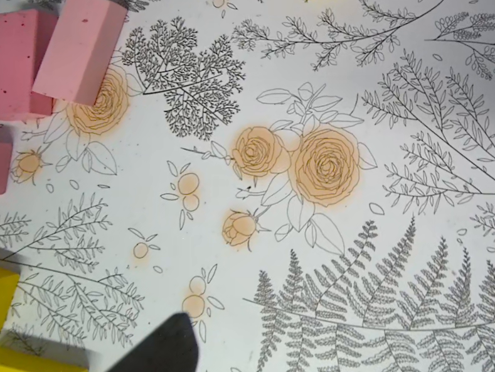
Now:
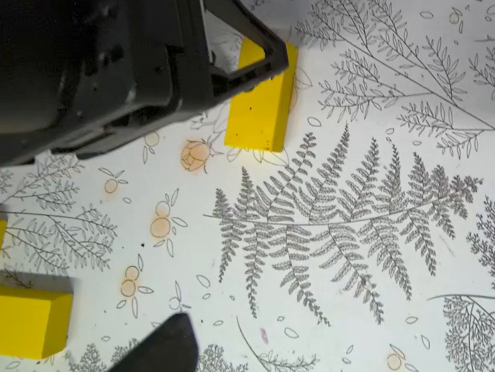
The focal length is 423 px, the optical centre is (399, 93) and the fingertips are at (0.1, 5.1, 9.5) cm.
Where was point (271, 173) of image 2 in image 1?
[324, 261]
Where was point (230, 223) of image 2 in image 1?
[273, 312]
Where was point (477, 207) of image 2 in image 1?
out of view
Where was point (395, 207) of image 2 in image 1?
[462, 321]
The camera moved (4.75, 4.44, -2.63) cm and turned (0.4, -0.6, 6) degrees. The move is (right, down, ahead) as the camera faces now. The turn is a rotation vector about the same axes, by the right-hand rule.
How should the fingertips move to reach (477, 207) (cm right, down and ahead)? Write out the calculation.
Same point in image 1: out of view, so can't triangulate
Depth by eye ≈ 23.2 cm
Right of the camera ≈ 4.2 cm
Down from the camera ≈ 5.8 cm
From the fingertips = (right, down, depth) − fingertips = (4.2, 5.8, 23.2) − (0.1, 5.1, 9.5) = (4.1, 0.7, 13.7) cm
Is that point where the fingertips would close? no
